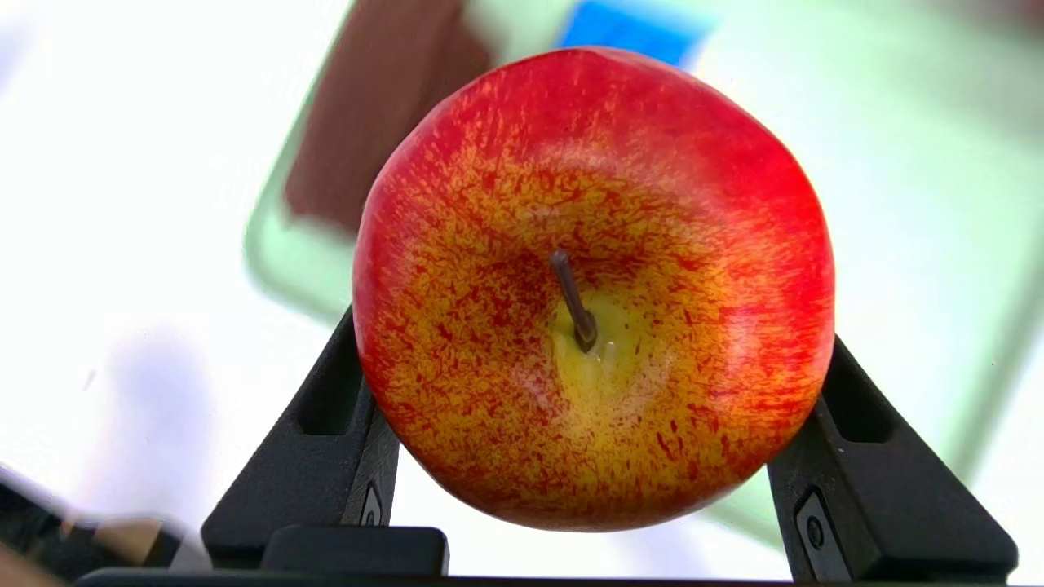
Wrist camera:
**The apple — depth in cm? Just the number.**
6.9

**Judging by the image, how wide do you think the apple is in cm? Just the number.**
6.8

